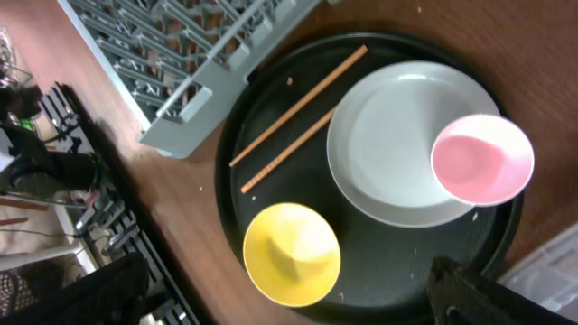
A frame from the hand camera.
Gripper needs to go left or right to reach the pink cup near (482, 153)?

right

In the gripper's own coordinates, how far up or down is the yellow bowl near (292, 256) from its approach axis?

down: 20.5 cm

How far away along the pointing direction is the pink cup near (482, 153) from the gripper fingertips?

18.3 cm

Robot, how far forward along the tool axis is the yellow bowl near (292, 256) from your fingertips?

23.0 cm

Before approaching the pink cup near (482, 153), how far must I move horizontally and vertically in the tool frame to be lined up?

right: 18.4 cm, down: 3.5 cm

